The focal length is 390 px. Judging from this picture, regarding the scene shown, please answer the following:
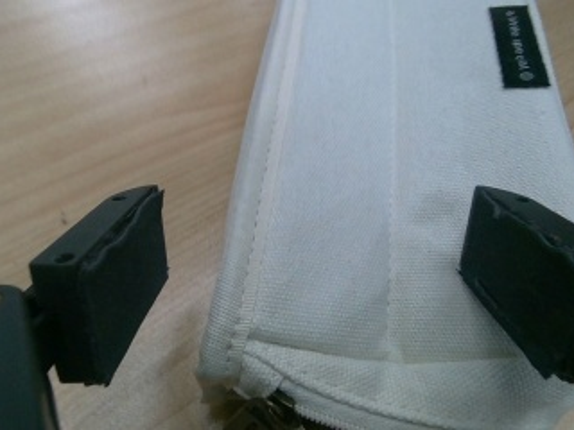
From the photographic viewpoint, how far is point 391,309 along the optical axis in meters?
0.099

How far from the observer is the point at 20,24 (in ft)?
0.664

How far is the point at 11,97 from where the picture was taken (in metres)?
0.174

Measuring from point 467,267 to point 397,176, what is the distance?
0.133ft

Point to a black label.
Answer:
[519, 47]

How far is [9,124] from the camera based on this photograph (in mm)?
166

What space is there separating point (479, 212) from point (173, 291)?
0.098 meters

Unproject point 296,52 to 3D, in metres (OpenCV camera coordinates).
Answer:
(0.004, -0.068, 0.163)

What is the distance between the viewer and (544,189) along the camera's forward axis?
0.128m

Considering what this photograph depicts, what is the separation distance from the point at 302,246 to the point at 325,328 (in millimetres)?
23

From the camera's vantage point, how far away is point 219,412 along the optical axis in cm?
11.4

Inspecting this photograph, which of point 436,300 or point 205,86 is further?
point 205,86

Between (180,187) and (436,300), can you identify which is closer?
(436,300)

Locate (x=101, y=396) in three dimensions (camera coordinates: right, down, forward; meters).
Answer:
(-0.054, 0.053, 0.114)

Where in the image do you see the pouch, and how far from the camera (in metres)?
(395, 135), 0.142 metres

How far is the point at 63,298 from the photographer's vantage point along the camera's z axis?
0.068 meters

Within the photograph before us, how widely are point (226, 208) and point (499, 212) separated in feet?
0.318

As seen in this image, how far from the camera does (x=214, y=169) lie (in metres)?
0.162

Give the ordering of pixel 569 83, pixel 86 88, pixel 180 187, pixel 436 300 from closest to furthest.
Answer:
pixel 436 300 → pixel 180 187 → pixel 86 88 → pixel 569 83
